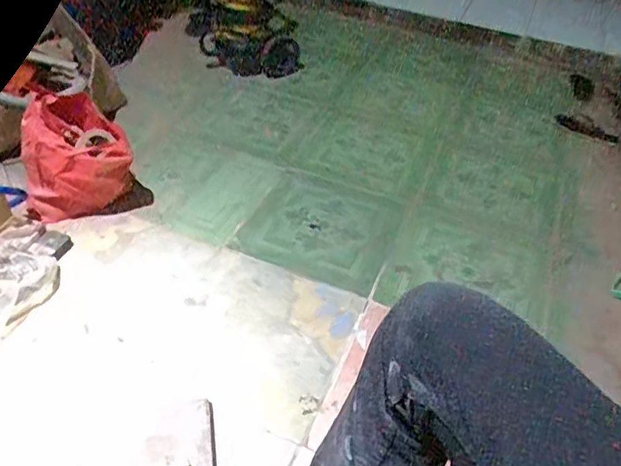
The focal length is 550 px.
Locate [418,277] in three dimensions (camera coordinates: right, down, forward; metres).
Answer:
(0.267, 0.111, 1.372)

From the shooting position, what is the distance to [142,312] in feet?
4.089

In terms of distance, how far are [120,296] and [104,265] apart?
0.106 m

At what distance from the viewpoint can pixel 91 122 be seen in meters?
1.332

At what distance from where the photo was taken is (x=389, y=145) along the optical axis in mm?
1758

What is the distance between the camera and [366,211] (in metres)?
1.517

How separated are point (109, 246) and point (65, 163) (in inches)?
8.75

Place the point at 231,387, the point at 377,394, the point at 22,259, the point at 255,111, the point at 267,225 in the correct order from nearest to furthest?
the point at 377,394
the point at 231,387
the point at 22,259
the point at 267,225
the point at 255,111

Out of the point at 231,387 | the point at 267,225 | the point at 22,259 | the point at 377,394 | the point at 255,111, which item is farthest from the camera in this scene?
the point at 255,111

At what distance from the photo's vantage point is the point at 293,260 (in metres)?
1.460

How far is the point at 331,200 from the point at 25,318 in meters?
0.793

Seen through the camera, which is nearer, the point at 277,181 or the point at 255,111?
the point at 277,181

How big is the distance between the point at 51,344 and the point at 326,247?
692 millimetres

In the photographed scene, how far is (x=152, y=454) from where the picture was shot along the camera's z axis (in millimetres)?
600

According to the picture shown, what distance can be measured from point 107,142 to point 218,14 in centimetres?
73.1

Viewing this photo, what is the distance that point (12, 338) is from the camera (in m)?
1.148

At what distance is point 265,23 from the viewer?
1816mm

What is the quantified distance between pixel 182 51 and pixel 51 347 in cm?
106.3

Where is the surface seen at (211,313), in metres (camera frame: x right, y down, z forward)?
(-0.220, 0.179, 1.239)

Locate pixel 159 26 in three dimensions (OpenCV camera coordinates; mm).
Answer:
(-516, -707, 1896)

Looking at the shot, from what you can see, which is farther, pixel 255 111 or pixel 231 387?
pixel 255 111

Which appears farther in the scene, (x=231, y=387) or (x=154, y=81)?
(x=154, y=81)

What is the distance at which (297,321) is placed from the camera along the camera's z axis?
122.3cm
